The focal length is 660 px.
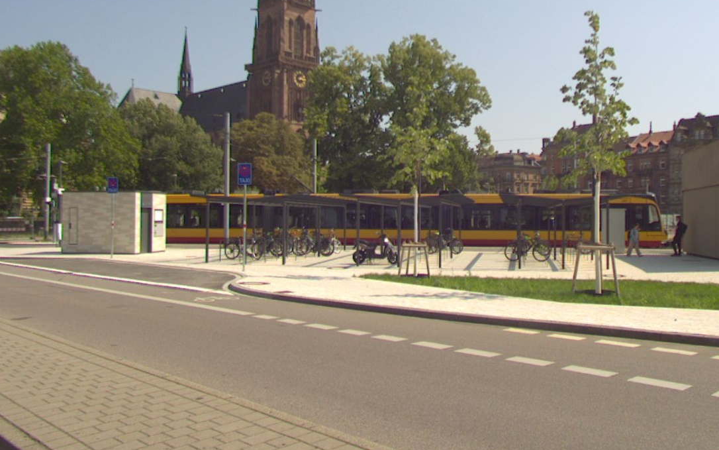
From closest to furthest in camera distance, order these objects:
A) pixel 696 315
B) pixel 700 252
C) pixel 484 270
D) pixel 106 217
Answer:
pixel 696 315 < pixel 484 270 < pixel 700 252 < pixel 106 217

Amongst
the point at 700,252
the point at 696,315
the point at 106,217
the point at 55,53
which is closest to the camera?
the point at 696,315

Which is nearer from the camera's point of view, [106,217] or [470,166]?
[106,217]

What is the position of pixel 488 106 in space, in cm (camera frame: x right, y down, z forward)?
(1341, -1185, 6657)

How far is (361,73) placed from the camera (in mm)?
70680

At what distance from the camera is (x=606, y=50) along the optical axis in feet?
44.7

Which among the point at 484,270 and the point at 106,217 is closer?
the point at 484,270

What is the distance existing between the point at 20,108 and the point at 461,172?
46759mm

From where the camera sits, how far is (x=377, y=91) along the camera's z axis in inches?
2897

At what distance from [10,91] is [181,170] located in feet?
64.2

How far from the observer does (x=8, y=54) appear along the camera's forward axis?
7617 centimetres

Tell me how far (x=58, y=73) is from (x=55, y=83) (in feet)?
3.56

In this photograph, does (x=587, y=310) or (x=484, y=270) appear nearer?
(x=587, y=310)

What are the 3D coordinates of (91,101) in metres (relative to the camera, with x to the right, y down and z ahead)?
(-29.41, -13.30, 75.06)

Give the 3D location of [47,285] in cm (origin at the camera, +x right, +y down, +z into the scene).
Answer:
(-812, 153, 1815)

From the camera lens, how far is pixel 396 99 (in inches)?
2657

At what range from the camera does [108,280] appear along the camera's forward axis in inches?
803

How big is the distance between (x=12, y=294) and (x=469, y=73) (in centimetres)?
5995

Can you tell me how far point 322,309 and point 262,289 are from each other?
12.6 feet

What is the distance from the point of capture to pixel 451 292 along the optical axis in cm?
1520

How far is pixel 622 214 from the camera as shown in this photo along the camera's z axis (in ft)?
98.5

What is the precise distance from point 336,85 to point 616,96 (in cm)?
5920

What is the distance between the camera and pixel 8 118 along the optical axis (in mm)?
80492
